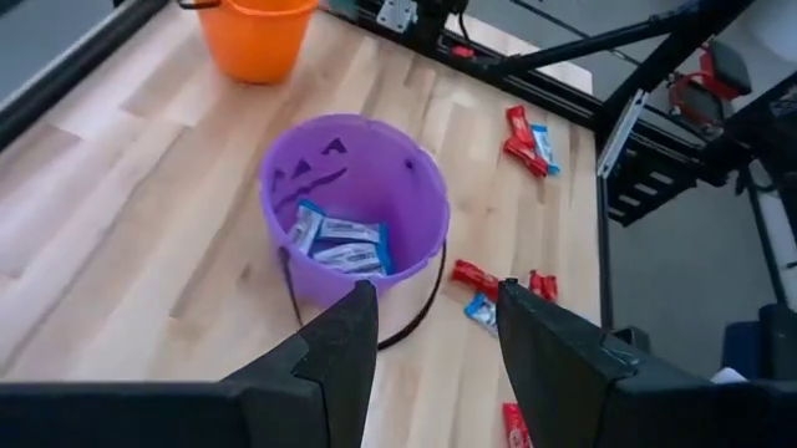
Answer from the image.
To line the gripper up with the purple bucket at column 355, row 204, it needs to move 2.7 inches to the left.
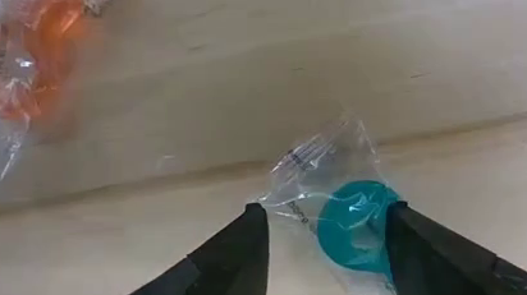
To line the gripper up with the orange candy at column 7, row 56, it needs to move 3.4 inches to the left.
